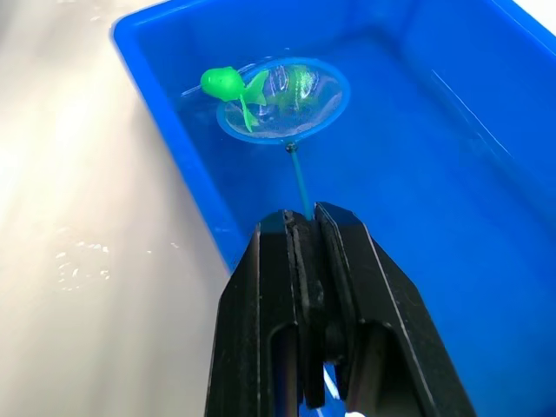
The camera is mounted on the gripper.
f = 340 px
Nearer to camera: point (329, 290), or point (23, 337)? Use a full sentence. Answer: Comparing point (329, 290) and point (23, 337), the smaller distance from the camera belongs to point (329, 290).
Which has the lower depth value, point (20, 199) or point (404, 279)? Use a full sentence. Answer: Comparing point (20, 199) and point (404, 279), the smaller distance from the camera belongs to point (404, 279).
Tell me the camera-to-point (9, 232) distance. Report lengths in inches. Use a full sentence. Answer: The z-distance from the camera to point (9, 232) is 8.1 inches.
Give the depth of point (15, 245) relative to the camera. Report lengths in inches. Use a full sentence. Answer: Point (15, 245) lies at roughly 8.0 inches from the camera.
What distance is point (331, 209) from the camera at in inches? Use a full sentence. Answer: In this image, the depth of point (331, 209) is roughly 3.2 inches.
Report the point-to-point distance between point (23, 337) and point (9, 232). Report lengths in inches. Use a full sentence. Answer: Point (23, 337) and point (9, 232) sit about 2.7 inches from each other.
